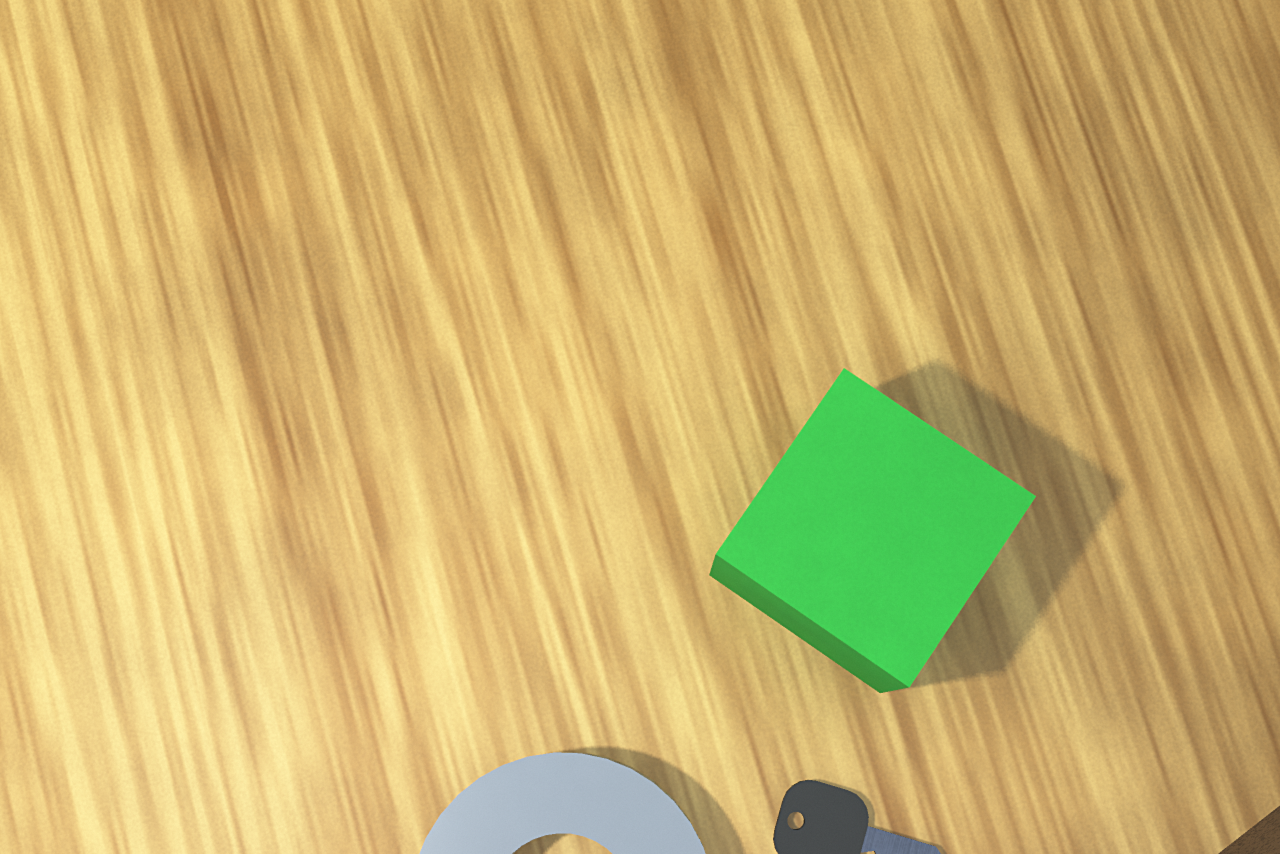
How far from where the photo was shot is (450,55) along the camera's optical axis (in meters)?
0.43

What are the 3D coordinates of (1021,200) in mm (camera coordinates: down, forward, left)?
(-55, 422, -93)

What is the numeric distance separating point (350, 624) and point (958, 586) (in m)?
0.14

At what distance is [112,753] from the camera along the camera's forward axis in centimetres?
40.2

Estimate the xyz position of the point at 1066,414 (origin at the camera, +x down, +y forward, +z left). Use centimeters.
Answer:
(-0.3, 41.3, -10.1)

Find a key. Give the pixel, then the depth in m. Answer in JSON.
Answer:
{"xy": [835, 825], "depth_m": 0.394}

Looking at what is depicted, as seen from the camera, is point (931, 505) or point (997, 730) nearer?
point (931, 505)

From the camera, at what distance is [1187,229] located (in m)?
0.42

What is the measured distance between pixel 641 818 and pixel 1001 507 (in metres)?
0.10

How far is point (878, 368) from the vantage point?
416mm

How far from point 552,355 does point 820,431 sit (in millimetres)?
81

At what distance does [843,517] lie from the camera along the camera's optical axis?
36.1cm

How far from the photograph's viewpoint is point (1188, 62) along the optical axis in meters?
0.43

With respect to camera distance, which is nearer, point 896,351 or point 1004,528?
point 1004,528

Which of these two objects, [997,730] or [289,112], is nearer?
[997,730]

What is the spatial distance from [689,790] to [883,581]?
76mm

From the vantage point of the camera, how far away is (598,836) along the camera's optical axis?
379mm

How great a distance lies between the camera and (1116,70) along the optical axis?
0.43 metres
